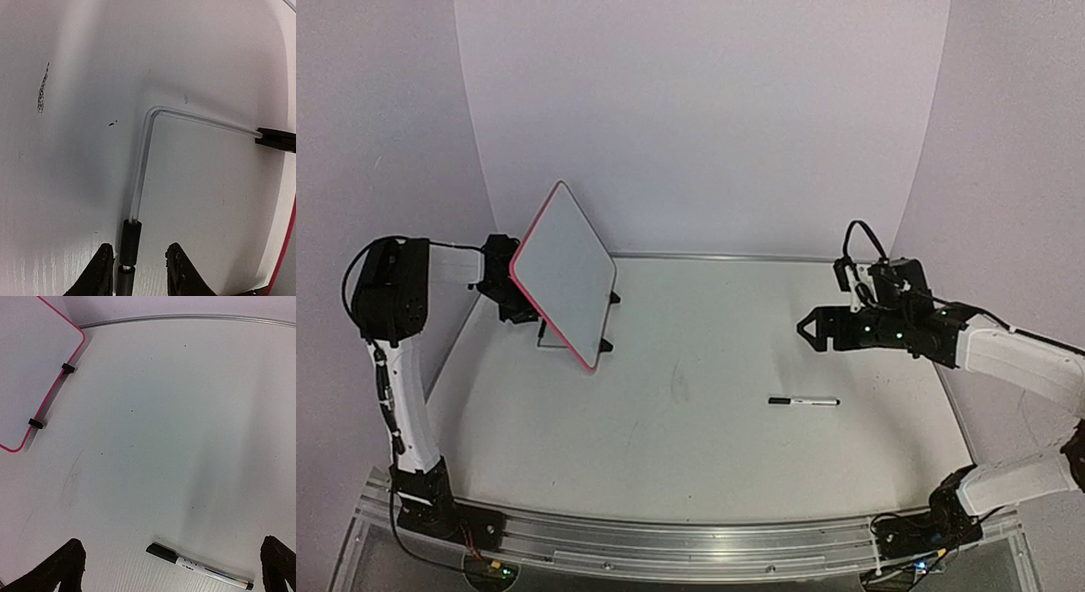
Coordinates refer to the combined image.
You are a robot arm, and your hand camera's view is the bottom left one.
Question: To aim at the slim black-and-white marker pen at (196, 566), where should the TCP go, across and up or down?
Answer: To point right at the slim black-and-white marker pen at (196, 566), I need to shift 27mm right and 152mm down.

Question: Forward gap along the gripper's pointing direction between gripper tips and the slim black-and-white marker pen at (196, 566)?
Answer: The forward offset of the slim black-and-white marker pen at (196, 566) from the gripper's fingertips along the gripper's axis is 81mm.

